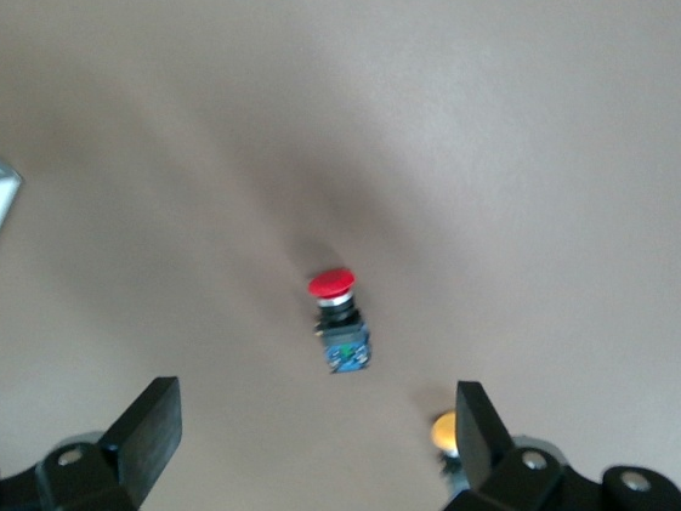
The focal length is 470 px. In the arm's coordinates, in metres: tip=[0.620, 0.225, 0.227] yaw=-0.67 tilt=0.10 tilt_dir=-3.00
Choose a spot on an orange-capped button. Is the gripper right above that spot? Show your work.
Orange-capped button: at (444, 429)
Spot straight below the gripper: (357, 240)
Error right in the picture ≈ 0.074 m
Error up in the picture ≈ -0.162 m
Picture right, in the arm's axes = (cos(yaw), sin(yaw)) = (cos(-0.67), sin(-0.67)) = (0.784, -0.621)
Picture up, in the arm's axes = (-sin(yaw), cos(yaw)) = (0.621, 0.784)
Move = error right * picture right + error up * picture up = 0.074 * (0.784, -0.621) + (-0.162) * (0.621, 0.784) = (-0.043, -0.173) m
Goal = tip + move = (0.620, 0.225) + (-0.043, -0.173) = (0.577, 0.052) m
Length of the move = sqrt((-0.043)^2 + (-0.173)^2) = 0.178 m
Lined up (within 0.02 m)? 0.178 >= 0.02, so no
